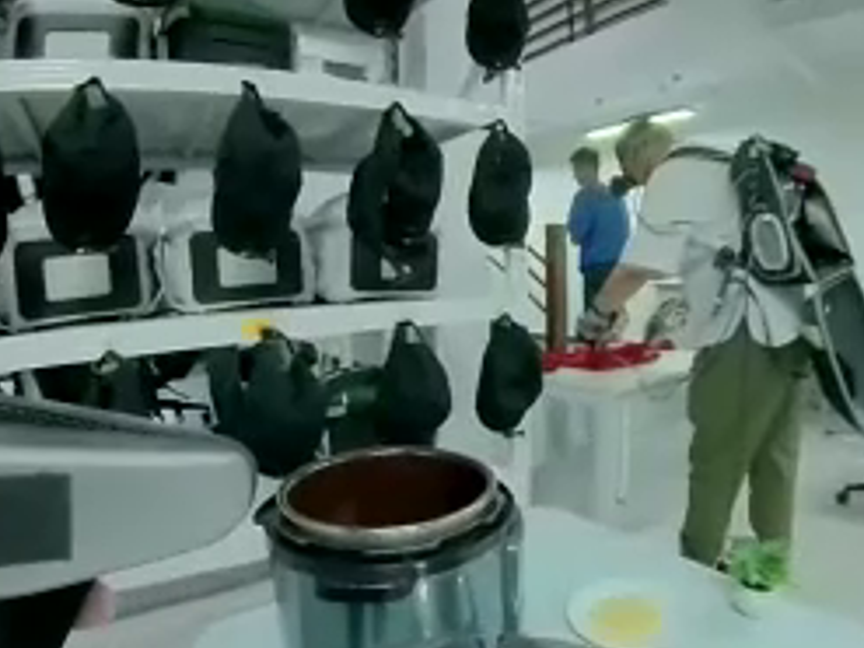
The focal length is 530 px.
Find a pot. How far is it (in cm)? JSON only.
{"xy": [390, 548], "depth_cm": 41.8}
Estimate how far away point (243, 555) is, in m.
0.869
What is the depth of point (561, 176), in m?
5.367
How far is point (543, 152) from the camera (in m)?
5.425
